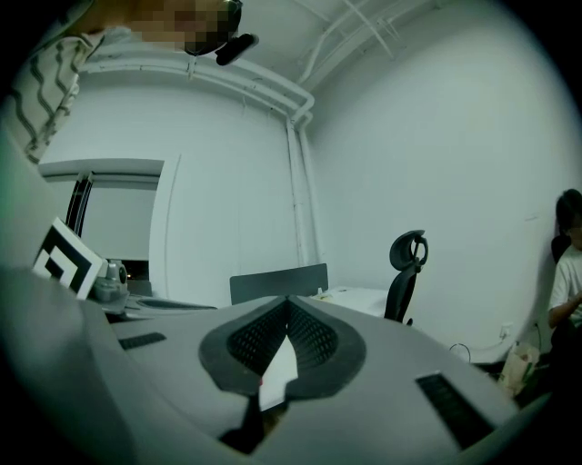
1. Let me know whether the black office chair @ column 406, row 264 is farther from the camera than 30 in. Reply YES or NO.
NO
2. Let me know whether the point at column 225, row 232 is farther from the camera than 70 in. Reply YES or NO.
NO
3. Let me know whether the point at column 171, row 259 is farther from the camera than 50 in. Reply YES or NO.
NO
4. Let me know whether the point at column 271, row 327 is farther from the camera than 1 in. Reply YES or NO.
YES
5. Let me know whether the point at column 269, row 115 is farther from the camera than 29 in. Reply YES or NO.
YES
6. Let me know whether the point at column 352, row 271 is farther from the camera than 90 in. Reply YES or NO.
NO
